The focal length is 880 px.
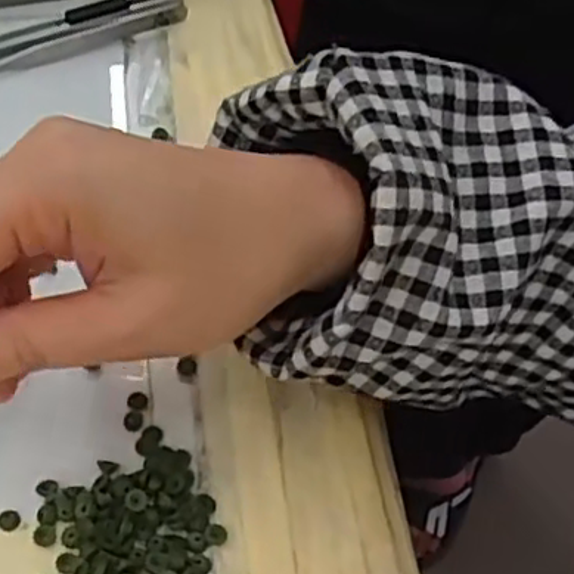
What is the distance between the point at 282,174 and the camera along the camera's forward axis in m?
0.25

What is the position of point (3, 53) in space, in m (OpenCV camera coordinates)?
(-0.139, -0.113, 0.426)

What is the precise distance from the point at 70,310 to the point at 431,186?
4.07 inches

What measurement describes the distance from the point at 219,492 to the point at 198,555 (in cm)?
2.3

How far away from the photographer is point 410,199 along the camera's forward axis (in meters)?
0.24

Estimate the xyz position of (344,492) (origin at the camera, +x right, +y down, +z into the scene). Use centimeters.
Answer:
(1.8, 6.7, 28.4)

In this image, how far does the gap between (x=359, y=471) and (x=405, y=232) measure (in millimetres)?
90

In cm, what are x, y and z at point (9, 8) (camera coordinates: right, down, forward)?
(-14.3, -14.3, 45.2)

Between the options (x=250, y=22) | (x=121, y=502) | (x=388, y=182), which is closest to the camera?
(x=388, y=182)

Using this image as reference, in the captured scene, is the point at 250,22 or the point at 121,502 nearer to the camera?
the point at 121,502

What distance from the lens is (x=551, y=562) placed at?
107.5 centimetres

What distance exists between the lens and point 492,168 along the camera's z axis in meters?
0.28

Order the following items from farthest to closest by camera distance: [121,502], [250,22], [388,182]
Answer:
1. [250,22]
2. [121,502]
3. [388,182]

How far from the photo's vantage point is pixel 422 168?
247 millimetres

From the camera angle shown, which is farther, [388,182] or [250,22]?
[250,22]

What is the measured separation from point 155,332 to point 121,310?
0.01 m

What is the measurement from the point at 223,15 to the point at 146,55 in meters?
0.05

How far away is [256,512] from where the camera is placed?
0.27m

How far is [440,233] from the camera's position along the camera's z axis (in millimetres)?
252

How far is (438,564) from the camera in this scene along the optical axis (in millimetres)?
1087

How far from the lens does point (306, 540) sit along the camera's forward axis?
0.885ft

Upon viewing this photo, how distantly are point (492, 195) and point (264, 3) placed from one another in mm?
243
